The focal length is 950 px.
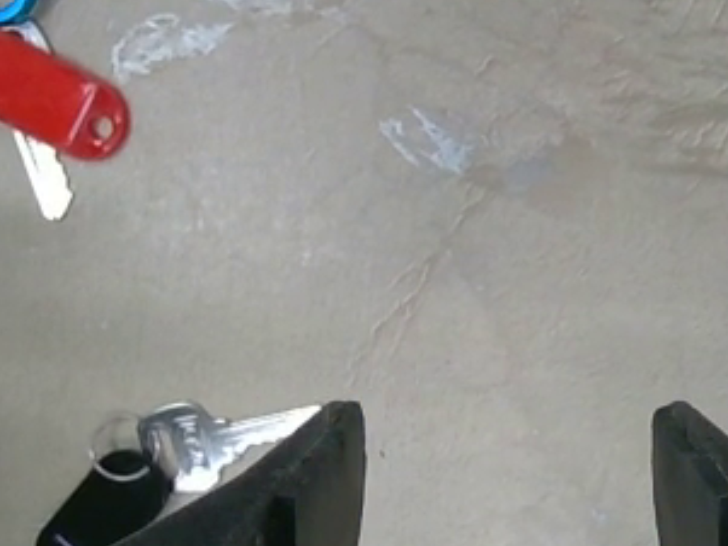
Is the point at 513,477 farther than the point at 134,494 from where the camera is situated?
No

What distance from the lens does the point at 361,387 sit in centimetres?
25.7

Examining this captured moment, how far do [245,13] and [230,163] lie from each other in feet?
0.127

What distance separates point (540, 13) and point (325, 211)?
7.5 cm

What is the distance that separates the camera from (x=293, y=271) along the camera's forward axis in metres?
0.259

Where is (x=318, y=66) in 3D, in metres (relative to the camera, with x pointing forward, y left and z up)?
(0.254, 0.011, 0.053)

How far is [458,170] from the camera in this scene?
0.248 metres

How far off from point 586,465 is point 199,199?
0.125 meters

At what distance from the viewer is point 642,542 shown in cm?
24.3

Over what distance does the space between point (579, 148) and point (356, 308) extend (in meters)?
0.072

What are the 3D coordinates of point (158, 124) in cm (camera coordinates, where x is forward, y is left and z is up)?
(26.5, 5.3, 3.9)

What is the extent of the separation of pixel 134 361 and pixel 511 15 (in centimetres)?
13.7

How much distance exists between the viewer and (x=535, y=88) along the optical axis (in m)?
0.242

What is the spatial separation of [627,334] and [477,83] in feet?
0.248

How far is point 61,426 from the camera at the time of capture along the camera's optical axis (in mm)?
276

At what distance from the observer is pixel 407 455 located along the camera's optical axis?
255 mm

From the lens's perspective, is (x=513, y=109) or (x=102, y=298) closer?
(x=513, y=109)

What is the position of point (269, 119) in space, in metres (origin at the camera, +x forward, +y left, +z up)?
(0.258, 0.024, 0.040)

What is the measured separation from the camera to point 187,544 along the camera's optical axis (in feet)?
0.301

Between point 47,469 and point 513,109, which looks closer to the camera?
point 513,109

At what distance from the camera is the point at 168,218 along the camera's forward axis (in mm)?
266
